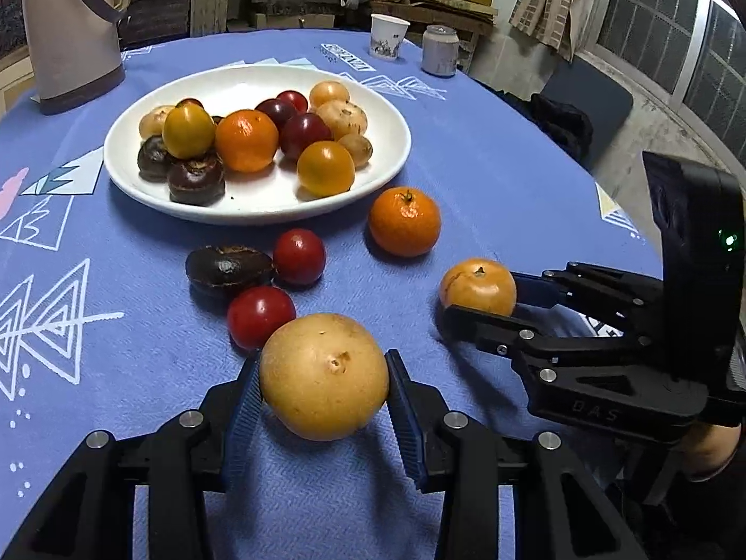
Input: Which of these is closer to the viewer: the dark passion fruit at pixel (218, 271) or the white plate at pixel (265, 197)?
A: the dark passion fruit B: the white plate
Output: A
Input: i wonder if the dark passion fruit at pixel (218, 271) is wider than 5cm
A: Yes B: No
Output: B
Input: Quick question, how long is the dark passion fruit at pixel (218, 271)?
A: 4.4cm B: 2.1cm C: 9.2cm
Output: A
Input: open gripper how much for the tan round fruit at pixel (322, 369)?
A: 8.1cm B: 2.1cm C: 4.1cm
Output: C
